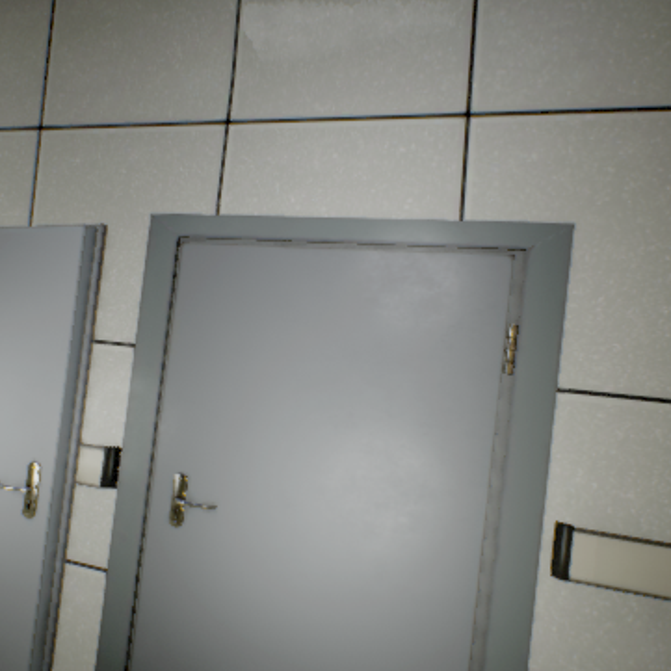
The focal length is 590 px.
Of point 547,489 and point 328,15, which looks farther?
point 328,15

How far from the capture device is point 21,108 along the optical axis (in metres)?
2.93

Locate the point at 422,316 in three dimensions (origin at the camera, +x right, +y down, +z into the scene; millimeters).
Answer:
(324, -63, 2271)

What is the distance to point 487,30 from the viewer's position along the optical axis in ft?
7.73

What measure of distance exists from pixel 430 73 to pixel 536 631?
2102mm

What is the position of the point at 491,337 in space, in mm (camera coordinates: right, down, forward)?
(562, 14, 2196)

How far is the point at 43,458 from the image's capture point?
2298mm

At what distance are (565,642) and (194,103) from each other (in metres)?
2.60

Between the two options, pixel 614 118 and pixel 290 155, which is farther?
pixel 290 155

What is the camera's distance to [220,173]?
2592mm

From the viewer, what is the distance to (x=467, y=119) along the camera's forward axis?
2.33 meters

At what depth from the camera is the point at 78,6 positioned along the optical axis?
2.90 m

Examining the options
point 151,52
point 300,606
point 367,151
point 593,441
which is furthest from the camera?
point 151,52

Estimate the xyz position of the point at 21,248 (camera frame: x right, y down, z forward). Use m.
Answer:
(-1.35, -0.37, 2.51)

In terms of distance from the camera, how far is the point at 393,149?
240 cm

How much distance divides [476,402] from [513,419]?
140 millimetres

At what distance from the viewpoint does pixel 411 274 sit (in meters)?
2.30

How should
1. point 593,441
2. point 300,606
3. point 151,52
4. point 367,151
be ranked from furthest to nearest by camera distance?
point 151,52
point 367,151
point 300,606
point 593,441

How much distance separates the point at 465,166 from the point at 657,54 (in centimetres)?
72

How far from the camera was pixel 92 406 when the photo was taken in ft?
8.64

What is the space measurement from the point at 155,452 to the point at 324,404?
0.80 m

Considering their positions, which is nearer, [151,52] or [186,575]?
[186,575]

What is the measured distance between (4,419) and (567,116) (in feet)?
8.24
